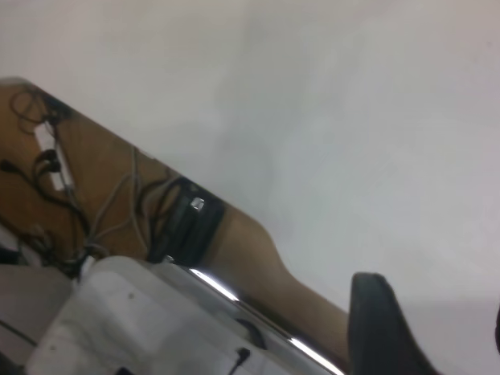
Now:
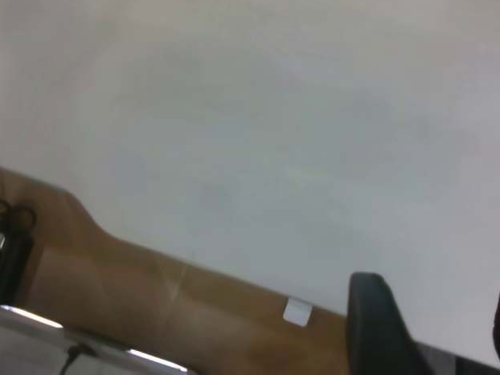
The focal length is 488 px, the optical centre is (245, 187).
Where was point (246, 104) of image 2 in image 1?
[463, 166]
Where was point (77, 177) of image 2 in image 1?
[271, 215]
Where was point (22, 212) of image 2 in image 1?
hidden
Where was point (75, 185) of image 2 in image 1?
[268, 224]
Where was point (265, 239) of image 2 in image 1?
[459, 327]
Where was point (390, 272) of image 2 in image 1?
out of view
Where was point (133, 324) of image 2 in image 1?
[299, 309]
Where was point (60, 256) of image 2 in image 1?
[245, 229]
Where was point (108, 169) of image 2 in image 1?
[301, 213]
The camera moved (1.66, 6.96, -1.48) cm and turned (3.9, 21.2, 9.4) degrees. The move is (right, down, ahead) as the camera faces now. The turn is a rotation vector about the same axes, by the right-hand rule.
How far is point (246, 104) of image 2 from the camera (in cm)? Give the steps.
In image 1: (463, 166)
Lens distortion: small
Corrected for the turn = (463, 166) rotated by (-3.9, -21.2, -9.4) degrees = (267, 182)
Parallax in y = 182 - 104 = 78 px
Pixels from centre = 182 - 187 = -5 px
Depth = (focal length × move down - pixels from centre × move ahead) / parallax = (488 × 6.96 - (-5) × (-1.48)) / 78 = (3396.48 - 7.4) / 78 = 3389.08 / 78 = 43.4 cm
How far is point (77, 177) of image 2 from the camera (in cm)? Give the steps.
In image 1: (271, 215)
Lens distortion: small
Corrected for the turn = (271, 215) rotated by (-3.9, -21.2, -9.4) degrees = (93, 262)
Parallax in y = 262 - 177 = 85 px
Pixels from centre = 262 - 187 = 75 px
Depth = (focal length × move down - pixels from centre × move ahead) / parallax = (488 × 6.96 - 75 × (-1.48)) / 85 = (3396.48 - (-111)) / 85 = 3507.48 / 85 = 41.3 cm
